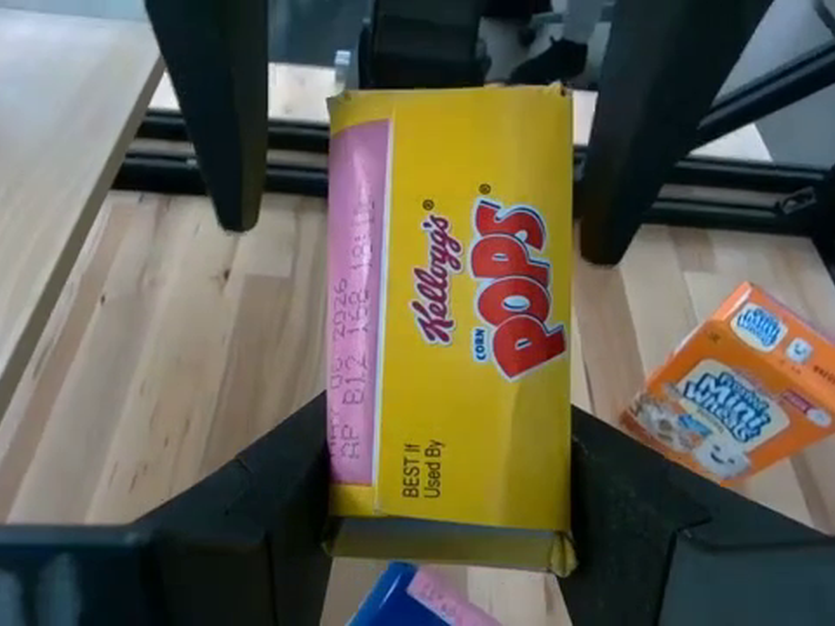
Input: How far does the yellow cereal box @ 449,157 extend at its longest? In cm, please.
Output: It's about 6.8 centimeters long.
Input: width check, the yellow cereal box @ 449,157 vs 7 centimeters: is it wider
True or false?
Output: False.
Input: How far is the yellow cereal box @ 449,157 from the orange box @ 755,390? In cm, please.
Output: The distance is about 28.1 centimeters.
